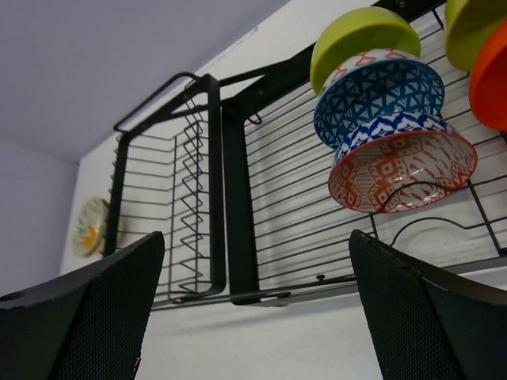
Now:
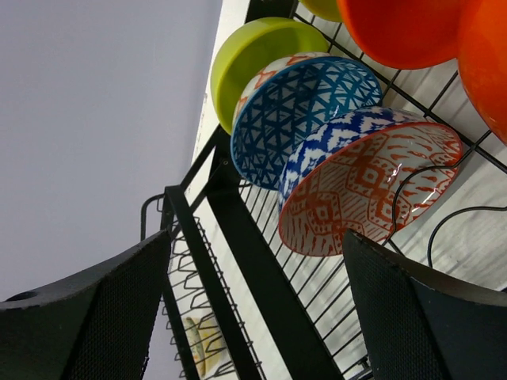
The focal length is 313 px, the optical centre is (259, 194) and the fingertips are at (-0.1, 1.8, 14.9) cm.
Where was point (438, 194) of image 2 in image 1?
[422, 204]
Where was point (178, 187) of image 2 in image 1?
[215, 82]
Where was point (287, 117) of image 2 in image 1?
[355, 93]
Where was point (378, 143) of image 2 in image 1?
[411, 150]
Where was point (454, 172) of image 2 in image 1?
[444, 195]
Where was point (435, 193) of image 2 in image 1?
[421, 202]
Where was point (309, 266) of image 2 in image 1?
[271, 199]
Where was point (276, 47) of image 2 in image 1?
[382, 37]
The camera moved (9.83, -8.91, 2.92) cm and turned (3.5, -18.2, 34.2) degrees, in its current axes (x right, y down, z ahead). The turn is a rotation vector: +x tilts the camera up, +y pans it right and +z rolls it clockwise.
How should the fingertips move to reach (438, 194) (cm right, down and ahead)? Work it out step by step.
Same point in image 1: (422, 204)
Lens distortion: small
With the camera's turn undone = (422, 204) rotated by (-3.5, 18.2, -34.2) degrees = (546, 77)
Shift in y = 77 − 194 = -117 px
Pixels from centre = 77 − 194 = -117 px
Depth = (focal length × move down − pixels from centre × move ahead) ÷ shift = (313 × (-8.91) − (-117) × 2.92) ÷ (-117) = (-2788.83 − (-341.64)) ÷ (-117) = -2447.19 ÷ (-117) = 20.9 cm
Right of the camera = (x − centre x) × depth ÷ focal length = (438 − 259) × 20.9 ÷ 313 = 12.0 cm
Down from the camera = (y − centre y) × depth ÷ focal length = (194 − 194) × 20.9 ÷ 313 = 0.0 cm
Offset = (right, down, depth) − fingertips = (12.0, 0.0, 20.9) − (-0.1, 1.8, 14.9) = (12.1, -1.8, 6.0) cm
Between the fingers? no
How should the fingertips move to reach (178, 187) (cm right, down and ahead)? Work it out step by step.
Same point in image 1: (215, 82)
Lens distortion: small
With the camera's turn undone = (215, 82) rotated by (-3.5, 18.2, -34.2) degrees = (261, 118)
Shift in x = 261 − 178 = 83 px
Pixels from centre = 261 − 259 = 2 px
Depth = (focal length × move right − pixels from centre × move ahead) ÷ shift = (313 × 9.83 − 2 × 2.92) ÷ 83 = (3076.79 − 5.84) ÷ 83 = 3070.95 ÷ 83 = 37.0 cm
Right of the camera = (x − centre x) × depth ÷ focal length = (178 − 259) × 37.0 ÷ 313 = -9.6 cm
Down from the camera = (y − centre y) × depth ÷ focal length = (187 − 194) × 37.0 ÷ 313 = -0.8 cm
Offset = (right, down, depth) − fingertips = (-9.6, -0.8, 37.0) − (-0.1, 1.8, 14.9) = (-9.5, -2.6, 22.1) cm
Between the fingers? no
